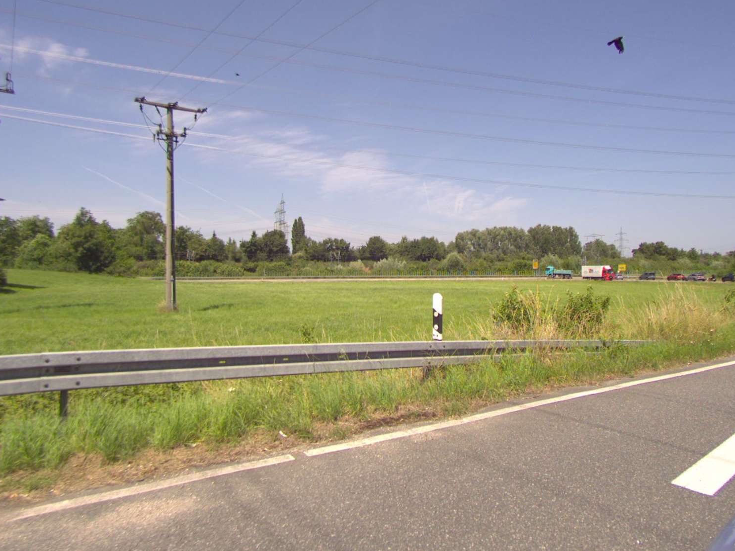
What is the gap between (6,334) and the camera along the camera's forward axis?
812 inches

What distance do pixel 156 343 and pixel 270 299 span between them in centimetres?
2490

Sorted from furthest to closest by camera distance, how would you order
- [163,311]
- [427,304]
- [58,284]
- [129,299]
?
[58,284] → [129,299] → [427,304] → [163,311]

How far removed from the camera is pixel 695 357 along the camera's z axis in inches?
325

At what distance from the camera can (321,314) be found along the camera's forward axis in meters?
28.9

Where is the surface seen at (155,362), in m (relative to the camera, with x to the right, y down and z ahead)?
(-6.28, 2.47, 14.44)

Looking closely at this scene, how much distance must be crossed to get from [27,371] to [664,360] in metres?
15.6

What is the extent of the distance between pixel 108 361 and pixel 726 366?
604 inches

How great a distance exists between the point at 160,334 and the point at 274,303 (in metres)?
19.6

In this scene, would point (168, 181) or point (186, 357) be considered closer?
point (186, 357)

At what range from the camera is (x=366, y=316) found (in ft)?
92.6

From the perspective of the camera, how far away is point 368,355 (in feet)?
55.1

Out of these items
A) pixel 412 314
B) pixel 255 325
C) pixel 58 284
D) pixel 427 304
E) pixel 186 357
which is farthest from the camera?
pixel 58 284

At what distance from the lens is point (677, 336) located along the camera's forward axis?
8.98 metres

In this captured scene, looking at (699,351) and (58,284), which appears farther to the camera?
(58,284)

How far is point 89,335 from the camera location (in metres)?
20.1

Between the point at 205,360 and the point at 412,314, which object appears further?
the point at 412,314

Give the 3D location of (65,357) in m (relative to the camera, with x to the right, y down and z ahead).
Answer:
(-9.71, 2.53, 15.70)

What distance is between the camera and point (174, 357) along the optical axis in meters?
16.2

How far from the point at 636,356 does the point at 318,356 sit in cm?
1105

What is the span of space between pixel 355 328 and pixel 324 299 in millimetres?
22111

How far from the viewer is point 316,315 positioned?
1099 inches

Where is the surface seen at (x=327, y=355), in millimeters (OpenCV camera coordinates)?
(-1399, 2668, 16948)
